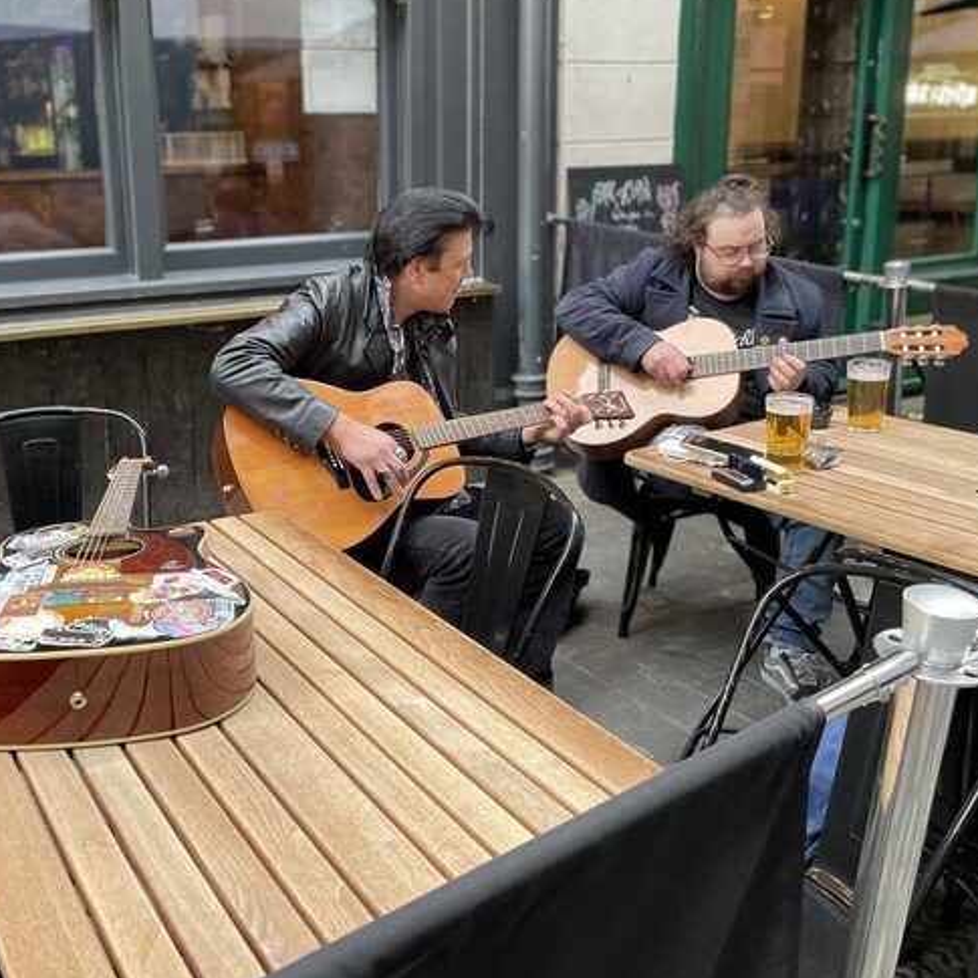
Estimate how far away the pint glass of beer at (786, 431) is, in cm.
276.2
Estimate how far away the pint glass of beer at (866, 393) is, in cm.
303.1
